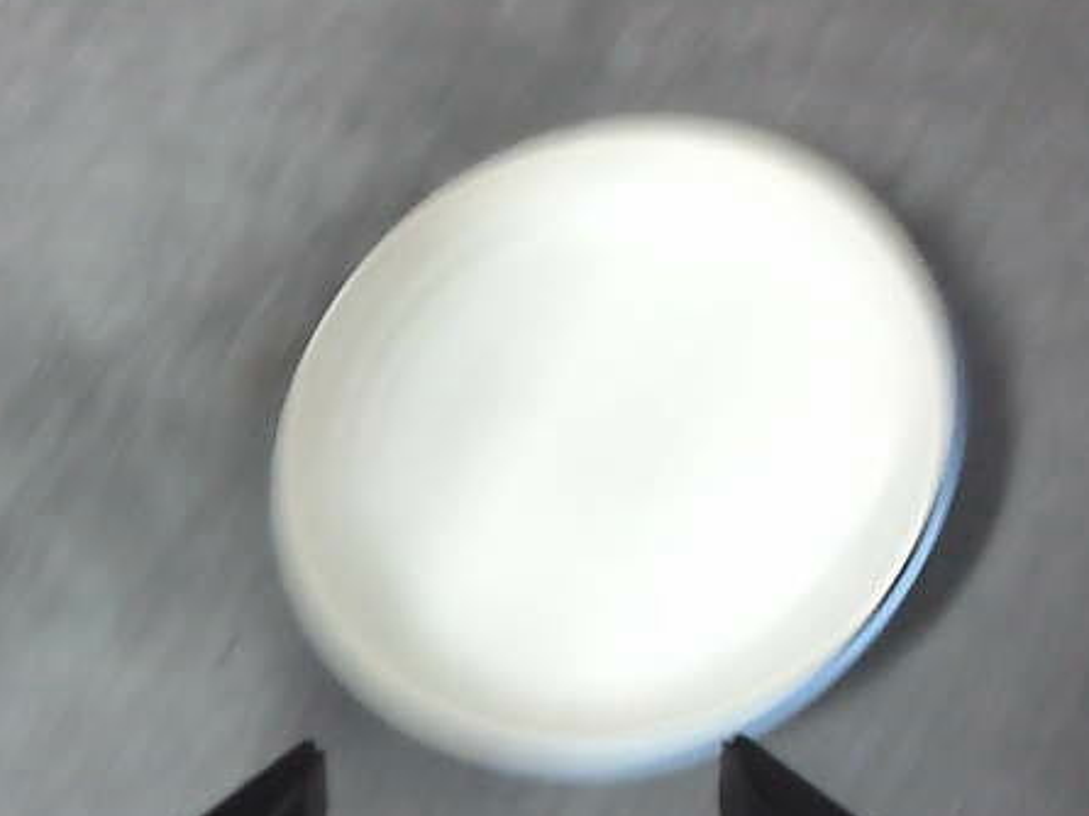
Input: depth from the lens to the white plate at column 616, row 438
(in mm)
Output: 344mm
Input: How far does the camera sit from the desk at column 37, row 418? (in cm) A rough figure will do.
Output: 47cm
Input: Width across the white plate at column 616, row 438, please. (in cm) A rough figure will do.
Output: 22cm
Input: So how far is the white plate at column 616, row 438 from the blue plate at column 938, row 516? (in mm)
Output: 104mm
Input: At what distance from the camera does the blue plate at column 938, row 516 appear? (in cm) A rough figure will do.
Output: 27cm
